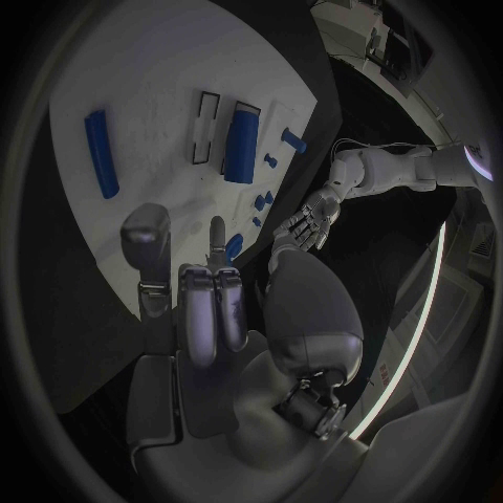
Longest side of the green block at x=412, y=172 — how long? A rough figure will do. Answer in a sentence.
I can't answer that: there isn't a green block in the photo.

